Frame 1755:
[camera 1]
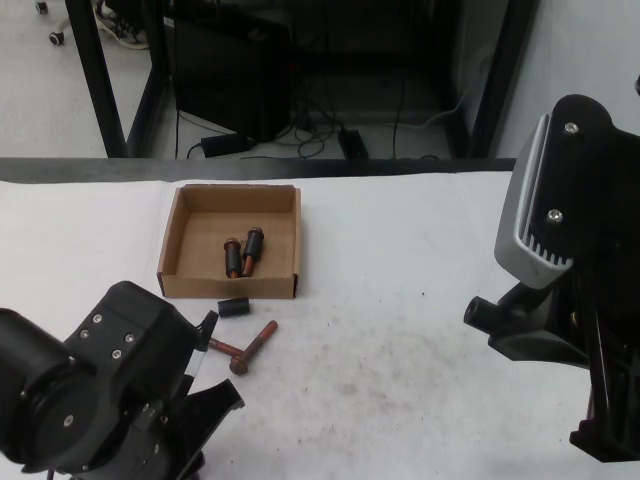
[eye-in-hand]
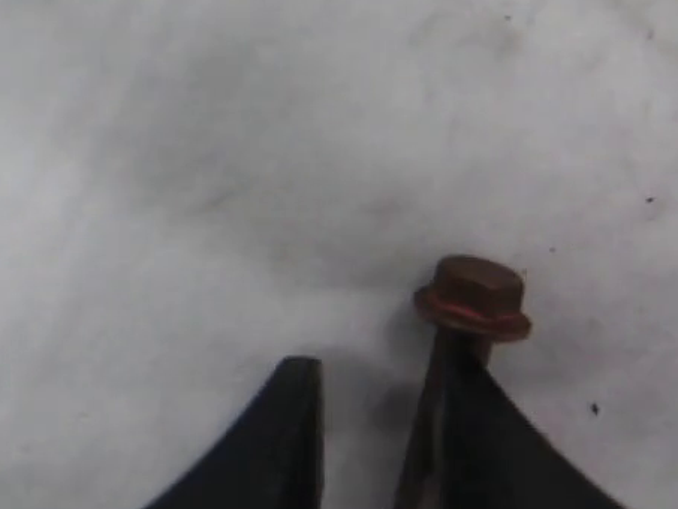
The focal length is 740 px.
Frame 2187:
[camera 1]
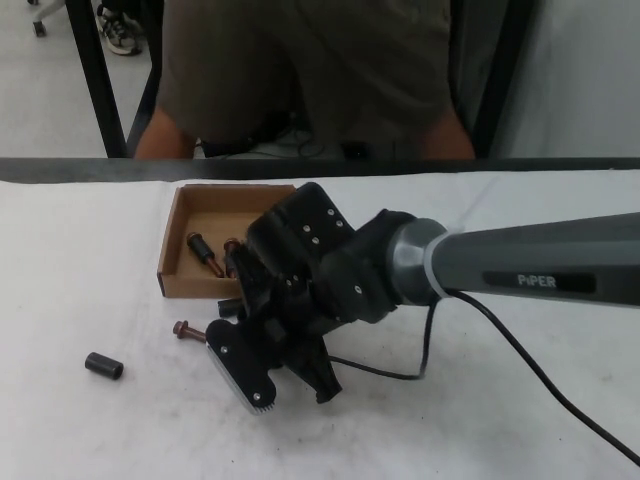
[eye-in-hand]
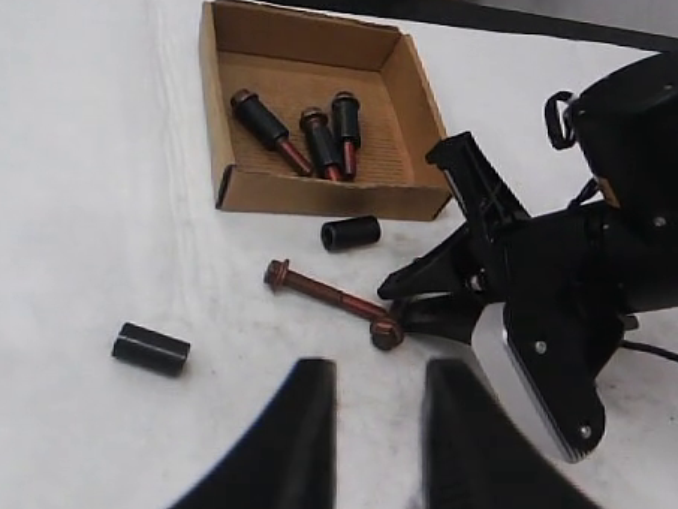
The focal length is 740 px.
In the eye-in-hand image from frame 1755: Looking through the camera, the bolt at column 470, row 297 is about 4.8in away.
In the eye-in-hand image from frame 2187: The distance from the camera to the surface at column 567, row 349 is 12.0in.
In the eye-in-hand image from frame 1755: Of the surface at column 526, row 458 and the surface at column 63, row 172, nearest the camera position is the surface at column 526, row 458.
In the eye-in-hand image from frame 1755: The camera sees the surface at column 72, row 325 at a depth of 4.8in.
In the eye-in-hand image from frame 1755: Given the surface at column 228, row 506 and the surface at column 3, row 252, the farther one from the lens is the surface at column 3, row 252.
